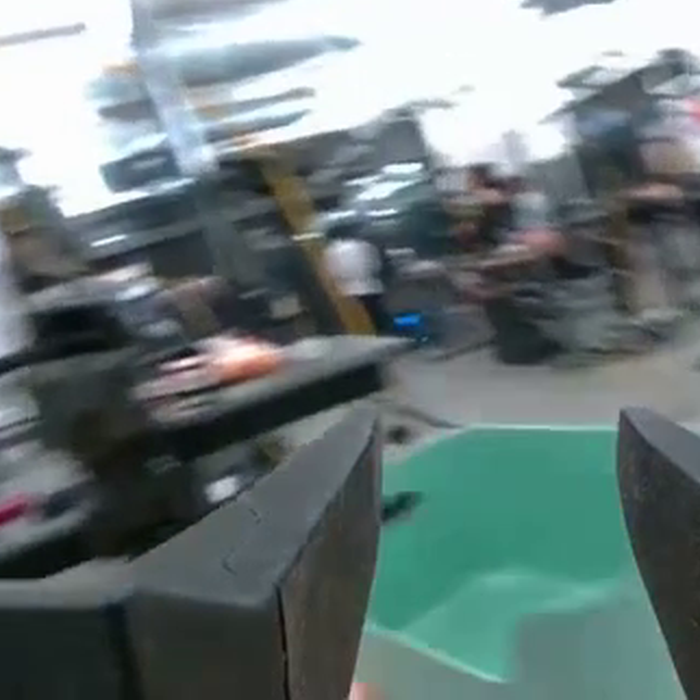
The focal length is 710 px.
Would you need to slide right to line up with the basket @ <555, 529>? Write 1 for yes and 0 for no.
1

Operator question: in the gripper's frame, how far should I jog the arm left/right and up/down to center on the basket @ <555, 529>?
right: 7.3 cm, then down: 27.3 cm

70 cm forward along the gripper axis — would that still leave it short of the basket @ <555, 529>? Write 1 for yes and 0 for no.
0

